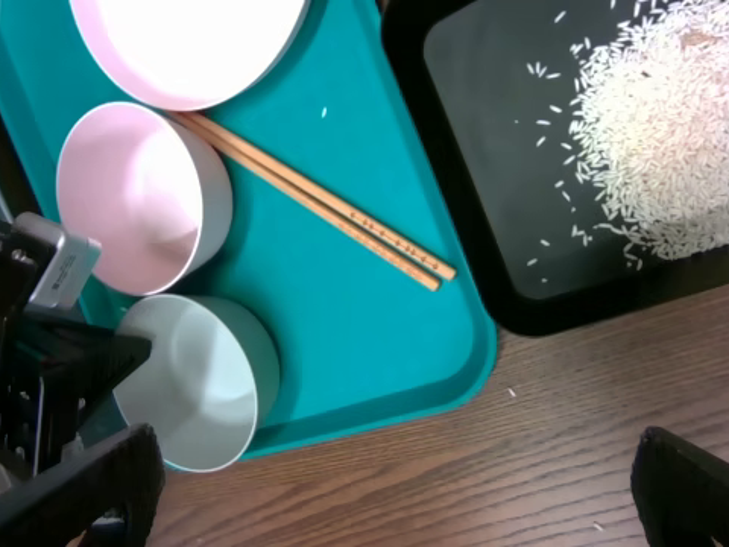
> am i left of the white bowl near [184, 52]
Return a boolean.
False
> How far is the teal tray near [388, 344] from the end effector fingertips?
Close to 21.9 centimetres.
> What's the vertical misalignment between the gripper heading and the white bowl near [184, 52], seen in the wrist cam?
Move 6.8 centimetres up.
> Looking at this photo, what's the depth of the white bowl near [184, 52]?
Roughly 32.3 centimetres from the viewpoint.
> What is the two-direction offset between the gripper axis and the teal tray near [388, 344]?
It's 0.6 centimetres left and 10.1 centimetres down in the gripper's frame.
